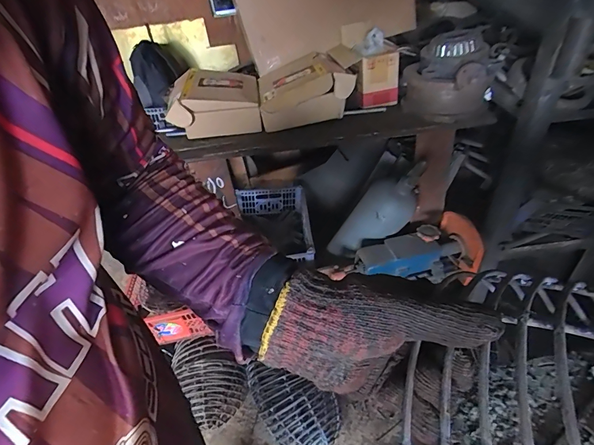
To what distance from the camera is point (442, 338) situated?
22.4cm

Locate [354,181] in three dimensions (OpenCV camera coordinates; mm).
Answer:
(288, -202, 1773)

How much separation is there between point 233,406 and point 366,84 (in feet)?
3.603

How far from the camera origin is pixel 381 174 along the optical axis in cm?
142.9

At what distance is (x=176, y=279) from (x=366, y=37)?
3.749 feet

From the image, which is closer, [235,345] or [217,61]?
[235,345]

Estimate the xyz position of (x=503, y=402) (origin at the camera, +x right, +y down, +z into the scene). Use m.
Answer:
(0.156, 0.135, 0.268)

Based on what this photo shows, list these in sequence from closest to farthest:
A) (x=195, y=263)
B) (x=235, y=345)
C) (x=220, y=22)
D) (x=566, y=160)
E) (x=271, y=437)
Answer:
1. (x=235, y=345)
2. (x=195, y=263)
3. (x=271, y=437)
4. (x=566, y=160)
5. (x=220, y=22)

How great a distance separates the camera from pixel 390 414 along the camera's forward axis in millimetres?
1133

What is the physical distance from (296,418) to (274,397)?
3.45 inches

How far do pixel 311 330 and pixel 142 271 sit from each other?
0.146 metres

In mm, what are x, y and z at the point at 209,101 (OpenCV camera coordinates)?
(-240, -332, 976)

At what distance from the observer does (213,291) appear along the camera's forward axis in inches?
10.24

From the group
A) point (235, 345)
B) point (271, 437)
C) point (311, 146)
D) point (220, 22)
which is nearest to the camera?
point (235, 345)

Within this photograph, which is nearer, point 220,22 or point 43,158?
point 43,158

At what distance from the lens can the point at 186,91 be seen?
3.190 feet

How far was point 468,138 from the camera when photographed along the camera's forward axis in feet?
4.508

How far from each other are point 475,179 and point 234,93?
988 mm

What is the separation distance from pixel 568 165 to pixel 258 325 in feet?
4.518

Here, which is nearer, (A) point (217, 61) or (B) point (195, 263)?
(B) point (195, 263)

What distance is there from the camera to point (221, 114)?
98.3cm

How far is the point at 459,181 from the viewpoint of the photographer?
4.722 feet

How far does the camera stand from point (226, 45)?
70.66 inches
